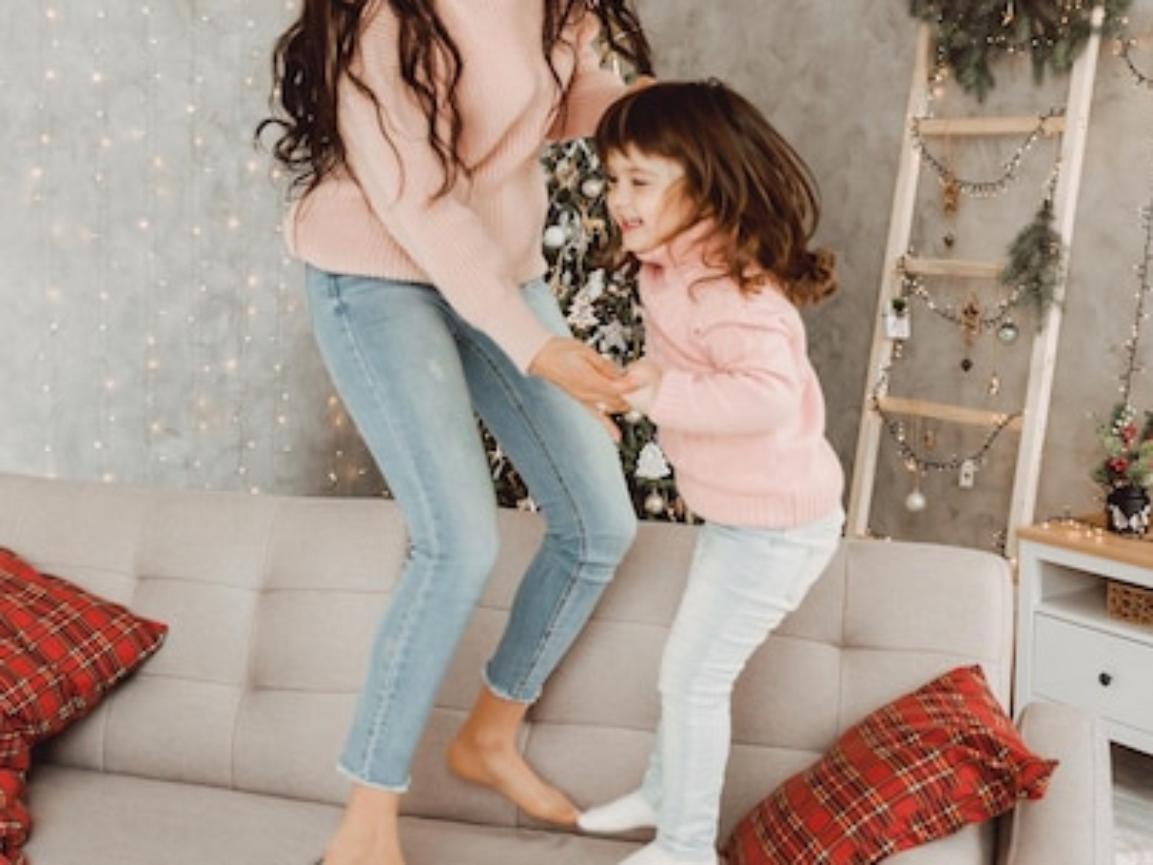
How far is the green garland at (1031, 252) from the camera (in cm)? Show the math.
Edges: (1049, 200), (1024, 308)
Actual span: about 27.5 cm
Span in pixels = sqrt((1049 - 1024)^2 + (308 - 200)^2) = 111 px
Focal length: about 1400 px
Distance from the camera = focal length * actual span / span in pixels = 1400 * 27.5 / 111 = 346.8 cm
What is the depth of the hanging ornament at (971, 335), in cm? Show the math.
Edges: (971, 298), (968, 373)
Actual span: about 20.5 cm
Span in pixels = sqrt((971 - 968)^2 + (373 - 298)^2) = 75 px
Distance from the camera = focal length * actual span / span in pixels = 1400 * 20.5 / 75 = 382.7 cm
